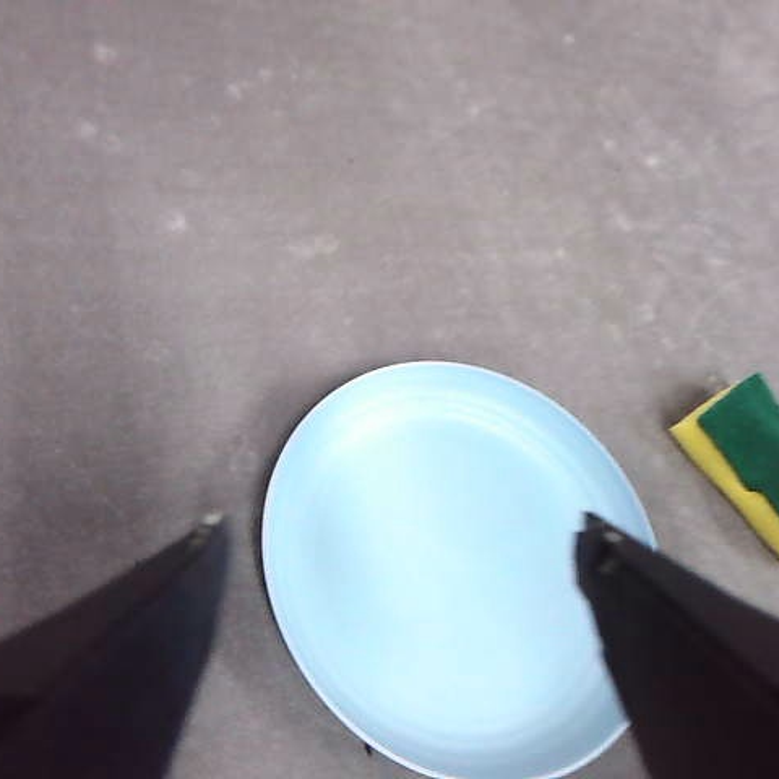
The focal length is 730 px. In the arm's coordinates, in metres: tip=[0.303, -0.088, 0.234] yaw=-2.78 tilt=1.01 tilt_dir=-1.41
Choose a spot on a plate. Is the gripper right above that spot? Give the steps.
Plate: pixel (426, 651)
Going straight down, the gripper lands at: (247, 772)
Offset right in the image: about 0.075 m
Offset up in the image: about 0.052 m
Image right, in the arm's axes = (cos(yaw), sin(yaw)) = (cos(-2.78), sin(-2.78)) = (-0.935, -0.354)
Image up, in the arm's axes = (-sin(yaw), cos(yaw)) = (0.354, -0.935)
Move = offset right * image right + offset up * image up = 0.075 * (-0.935, -0.354) + 0.052 * (0.354, -0.935) = (-0.052, -0.075) m
Target = tip + move = (0.303, -0.088) + (-0.052, -0.075) = (0.251, -0.163) m
Distance to move = sqrt((-0.052)^2 + (-0.075)^2) = 0.091 m
Lined up (within 0.02 m)? 0.091 >= 0.02, so no
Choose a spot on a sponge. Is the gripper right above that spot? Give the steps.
Sponge: pixel (774, 468)
Going straight down, the gripper lands at: (247, 772)
Offset right in the image: about 0.274 m
Offset up in the image: about 0.162 m
Image right, in the arm's axes = (cos(yaw), sin(yaw)) = (cos(-2.78), sin(-2.78)) = (-0.935, -0.354)
Image up, in the arm's axes = (-sin(yaw), cos(yaw)) = (0.354, -0.935)
Move = offset right * image right + offset up * image up = 0.274 * (-0.935, -0.354) + 0.162 * (0.354, -0.935) = (-0.199, -0.248) m
Target = tip + move = (0.303, -0.088) + (-0.199, -0.248) = (0.104, -0.336) m
Distance to move = sqrt((-0.199)^2 + (-0.248)^2) = 0.318 m
Lined up (within 0.02 m)? 0.318 >= 0.02, so no
